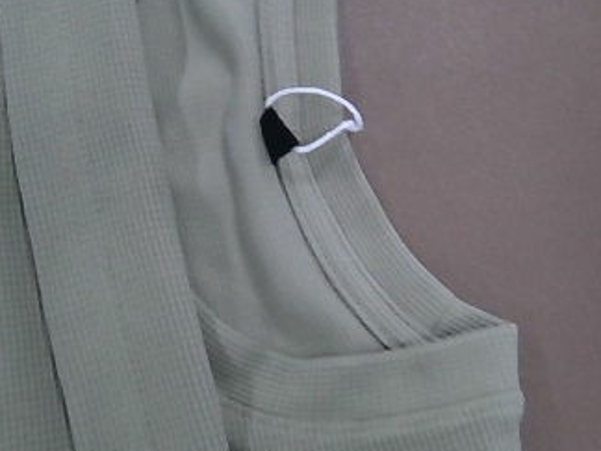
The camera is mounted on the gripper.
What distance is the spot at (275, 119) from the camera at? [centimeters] That's 26.8 centimeters.
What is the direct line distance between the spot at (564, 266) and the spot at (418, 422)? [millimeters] I get 68 millimeters.
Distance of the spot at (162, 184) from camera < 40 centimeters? Yes.
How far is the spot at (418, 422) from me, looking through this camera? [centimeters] 23.8 centimeters from the camera.
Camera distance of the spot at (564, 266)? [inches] It's roughly 10.3 inches from the lens.
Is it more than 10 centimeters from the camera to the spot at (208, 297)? Yes.
